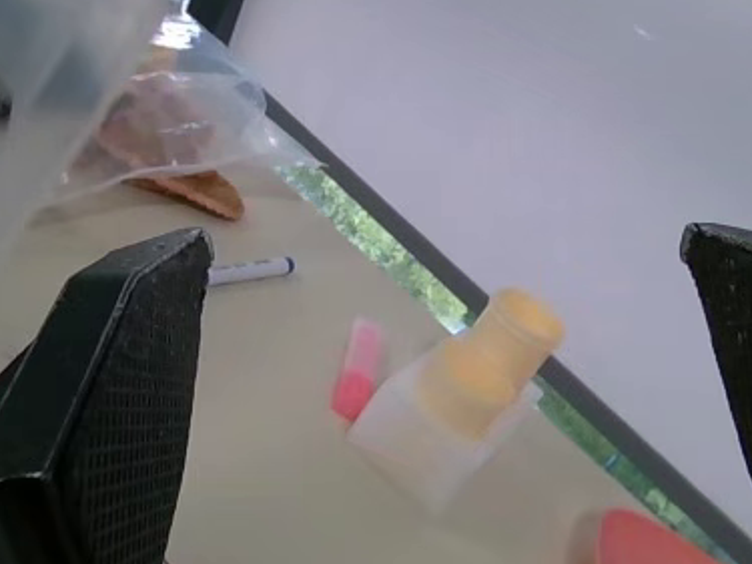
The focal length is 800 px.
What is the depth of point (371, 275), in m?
0.72
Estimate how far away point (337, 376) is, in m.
0.55
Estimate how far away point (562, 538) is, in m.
0.51
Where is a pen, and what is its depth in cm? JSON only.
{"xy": [247, 269], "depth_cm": 60.6}
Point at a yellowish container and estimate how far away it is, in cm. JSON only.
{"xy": [466, 386], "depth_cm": 49.3}
